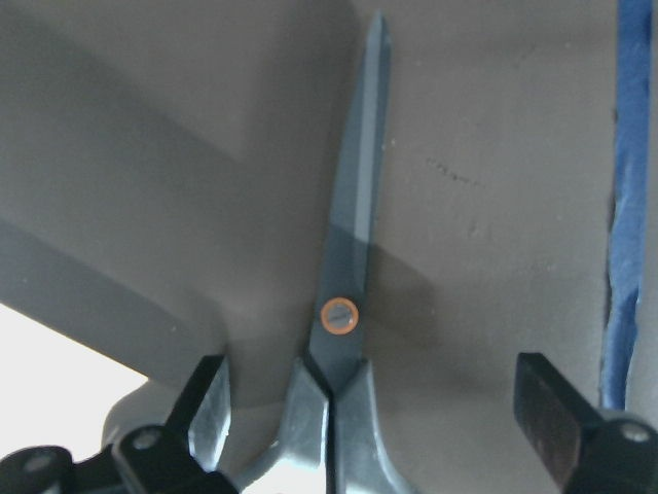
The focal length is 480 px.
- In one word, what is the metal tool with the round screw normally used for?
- Cutting
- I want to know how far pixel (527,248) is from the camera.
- 14.1 cm or so.
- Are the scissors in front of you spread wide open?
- No, they're closed.
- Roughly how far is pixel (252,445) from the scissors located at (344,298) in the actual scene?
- Close to 5.5 cm.
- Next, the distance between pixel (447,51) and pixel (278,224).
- Around 6.6 cm.
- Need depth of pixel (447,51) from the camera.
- It's 13.0 cm away.
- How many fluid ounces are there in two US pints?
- 32 fluid ounces
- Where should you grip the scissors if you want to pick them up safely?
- By the handles, away from the tip.
